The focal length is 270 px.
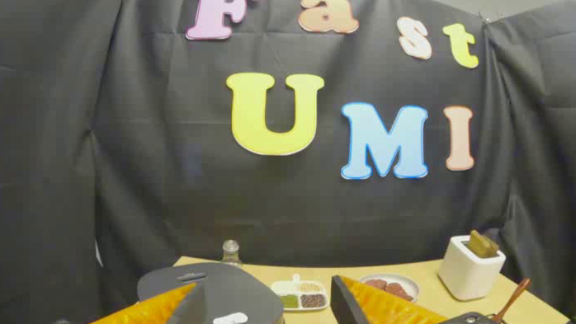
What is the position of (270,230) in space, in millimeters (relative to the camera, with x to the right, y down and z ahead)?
(-61, 280, 917)

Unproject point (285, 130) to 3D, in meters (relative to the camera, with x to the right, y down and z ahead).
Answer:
(-0.007, -0.124, 0.913)

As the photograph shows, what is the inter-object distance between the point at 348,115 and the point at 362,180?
0.277 m

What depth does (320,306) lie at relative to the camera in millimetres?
587

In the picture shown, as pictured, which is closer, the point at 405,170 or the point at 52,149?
the point at 52,149

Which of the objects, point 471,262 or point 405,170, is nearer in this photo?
point 471,262

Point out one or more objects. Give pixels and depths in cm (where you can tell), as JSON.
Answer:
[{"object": "rice cooker", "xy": [225, 322]}, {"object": "small plate", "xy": [392, 286], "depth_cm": 66.8}]

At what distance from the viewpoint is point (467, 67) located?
100.0cm

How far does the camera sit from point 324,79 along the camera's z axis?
92.6 cm

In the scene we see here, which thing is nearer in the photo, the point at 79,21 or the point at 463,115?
the point at 79,21

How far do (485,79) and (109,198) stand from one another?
179.7 cm

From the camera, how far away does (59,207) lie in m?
0.591

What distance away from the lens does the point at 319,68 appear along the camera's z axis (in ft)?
3.026

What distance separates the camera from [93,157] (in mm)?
776

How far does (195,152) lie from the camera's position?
878 mm

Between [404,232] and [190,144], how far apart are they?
91.8 cm

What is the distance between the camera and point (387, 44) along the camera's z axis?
95.5 cm

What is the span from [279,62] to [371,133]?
0.457 m
